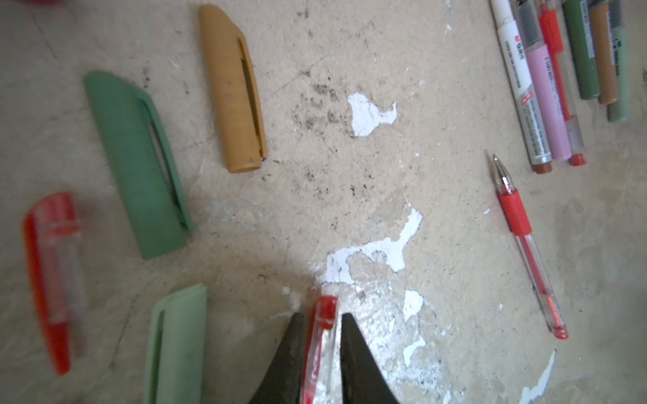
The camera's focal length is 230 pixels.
in-plane offset from the gripper's centerline to the green cap at (x=138, y=164):
Left 5.9cm and up 6.5cm.
the pale cap at (x=175, y=342) left-right relation to gripper:
Left.
left/right shift for the gold cap at (x=231, y=91):
Left 3.3cm.
jaw alignment to the red cap at (x=317, y=352):
Left 0.2cm and down 1.3cm.
tool tip to the green cap at (x=138, y=164) along axis:
0.7cm.
